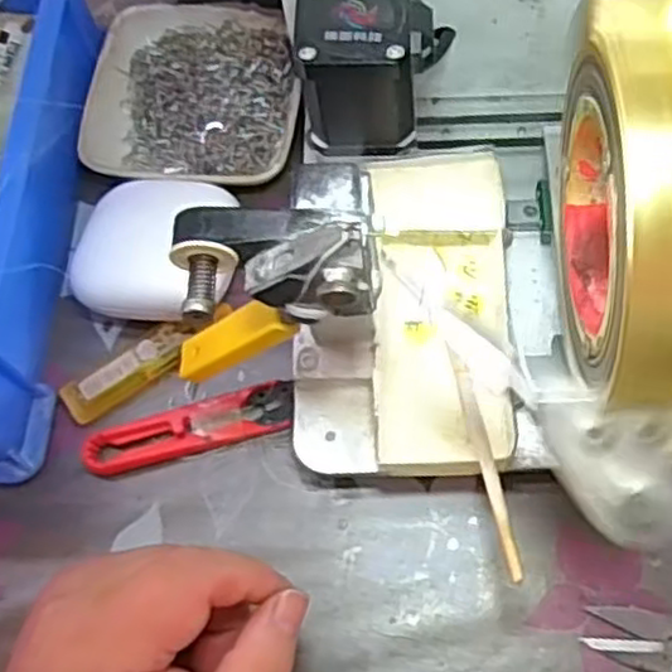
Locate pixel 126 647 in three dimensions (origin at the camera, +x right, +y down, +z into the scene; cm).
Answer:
(-5.9, 8.9, 26.0)

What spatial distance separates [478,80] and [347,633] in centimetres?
24.0

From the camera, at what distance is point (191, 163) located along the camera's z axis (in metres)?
0.407

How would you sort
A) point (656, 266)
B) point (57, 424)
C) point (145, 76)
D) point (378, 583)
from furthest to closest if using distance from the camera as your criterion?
point (145, 76) → point (57, 424) → point (378, 583) → point (656, 266)

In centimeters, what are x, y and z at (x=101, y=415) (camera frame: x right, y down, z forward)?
(-9.8, 3.3, 38.0)

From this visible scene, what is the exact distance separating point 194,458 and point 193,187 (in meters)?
0.122

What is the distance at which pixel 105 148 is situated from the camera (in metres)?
0.418

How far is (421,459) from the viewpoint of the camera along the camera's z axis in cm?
32.8

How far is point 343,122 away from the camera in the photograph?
34.4 centimetres

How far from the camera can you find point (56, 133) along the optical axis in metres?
0.383

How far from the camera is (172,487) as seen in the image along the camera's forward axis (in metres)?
0.370

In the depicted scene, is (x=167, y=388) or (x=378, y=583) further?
(x=167, y=388)

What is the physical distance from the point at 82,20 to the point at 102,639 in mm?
285

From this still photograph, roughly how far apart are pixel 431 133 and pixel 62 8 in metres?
0.166

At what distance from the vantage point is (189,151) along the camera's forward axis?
1.346ft

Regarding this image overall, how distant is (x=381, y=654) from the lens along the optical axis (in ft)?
1.092

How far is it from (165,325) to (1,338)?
69 mm

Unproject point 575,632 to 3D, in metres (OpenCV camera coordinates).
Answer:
(0.093, 0.114, 0.327)

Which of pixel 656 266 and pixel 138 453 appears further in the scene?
pixel 138 453

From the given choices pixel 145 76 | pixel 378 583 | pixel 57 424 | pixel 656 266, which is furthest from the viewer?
pixel 145 76

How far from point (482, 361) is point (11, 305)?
7.94 inches

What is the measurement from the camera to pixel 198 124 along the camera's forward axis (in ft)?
1.352
